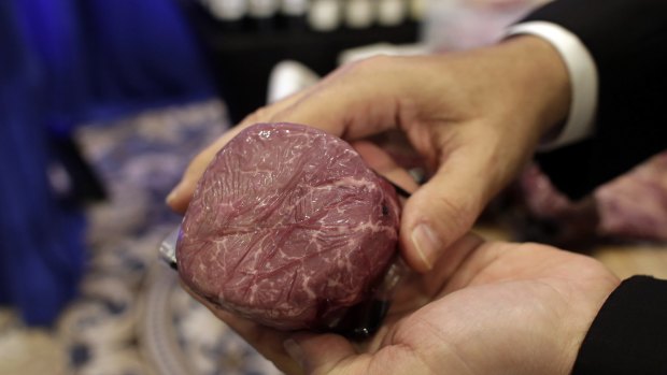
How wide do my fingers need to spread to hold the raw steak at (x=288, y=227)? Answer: 3.5 inches.
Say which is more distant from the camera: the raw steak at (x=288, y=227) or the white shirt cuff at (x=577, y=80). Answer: The white shirt cuff.
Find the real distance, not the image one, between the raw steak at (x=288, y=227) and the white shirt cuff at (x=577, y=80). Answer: 7.4 inches.
